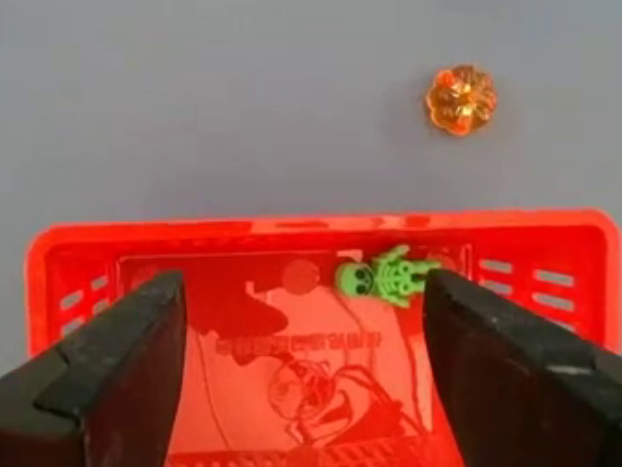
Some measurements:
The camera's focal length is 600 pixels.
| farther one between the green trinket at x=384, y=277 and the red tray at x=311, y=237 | the green trinket |
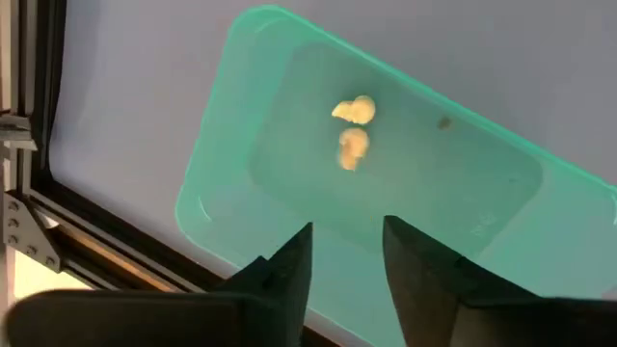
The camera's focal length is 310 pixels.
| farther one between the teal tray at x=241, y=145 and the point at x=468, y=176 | the teal tray at x=241, y=145 |
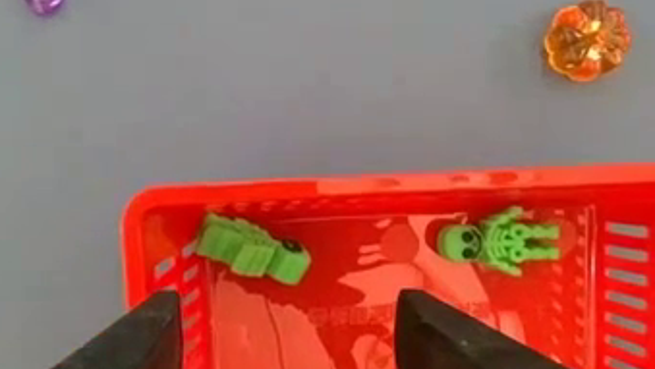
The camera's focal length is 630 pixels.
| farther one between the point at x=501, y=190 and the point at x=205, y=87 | the point at x=205, y=87 |
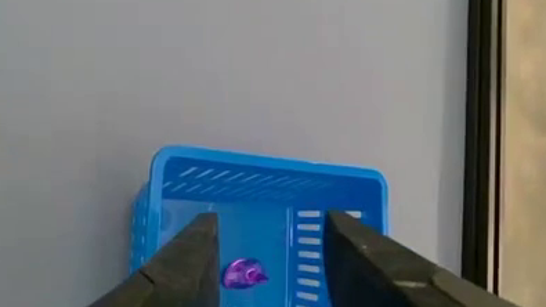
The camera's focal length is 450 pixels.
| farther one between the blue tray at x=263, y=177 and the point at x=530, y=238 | the point at x=530, y=238 |
